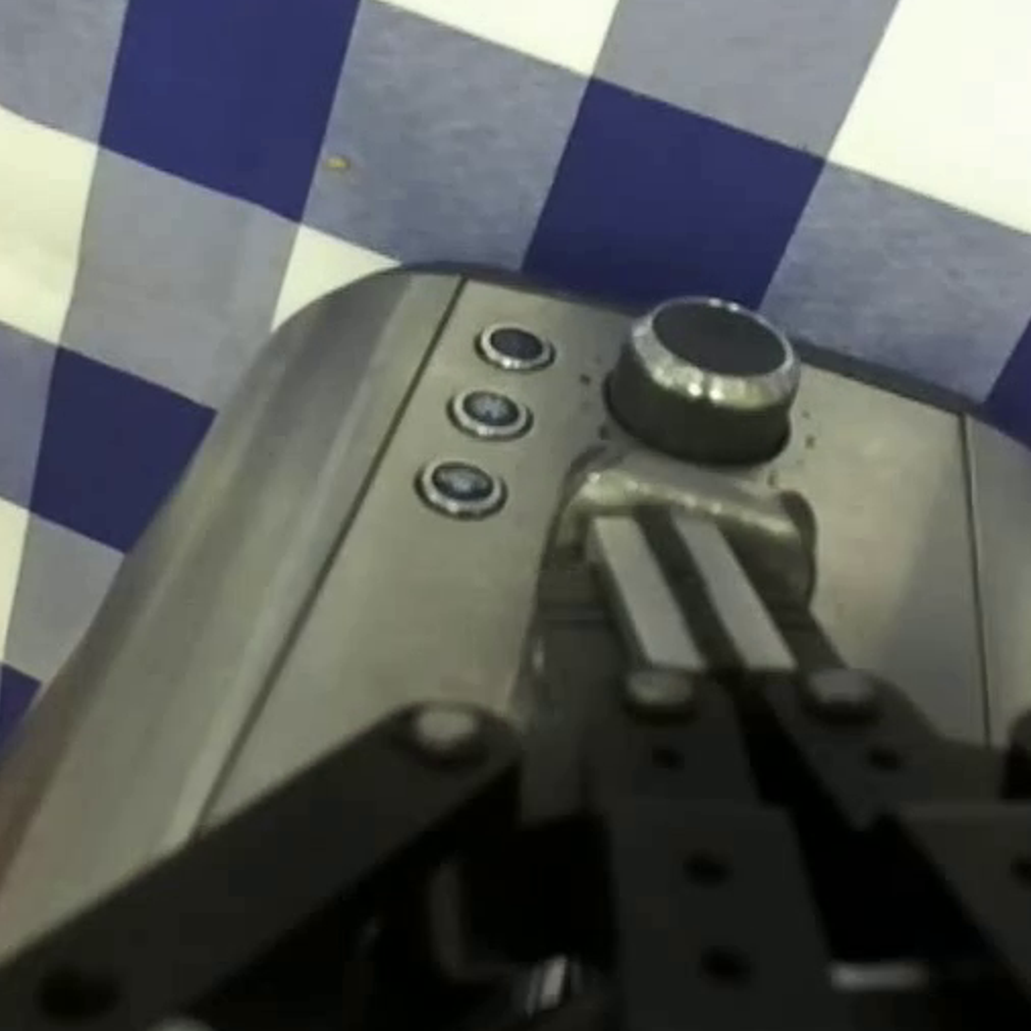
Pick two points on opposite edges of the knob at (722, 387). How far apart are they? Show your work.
Actual size ≈ 2.5 cm
Edges: (622, 350), (792, 413)
Apparent size = √((792 − 622)² + (413 − 350)²) = 181 px
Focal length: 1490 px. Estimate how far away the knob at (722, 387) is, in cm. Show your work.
Distance = focal length × actual size ÷ apparent size = 1490 × 2.5 ÷ 181 = 20.6 cm
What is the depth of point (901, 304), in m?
0.248
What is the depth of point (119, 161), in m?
0.278
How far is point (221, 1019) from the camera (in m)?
0.093
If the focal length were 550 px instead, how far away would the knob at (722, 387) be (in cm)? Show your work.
Distance = focal length × actual size ÷ apparent size = 550 × 2.5 ÷ 181 = 7.6 cm
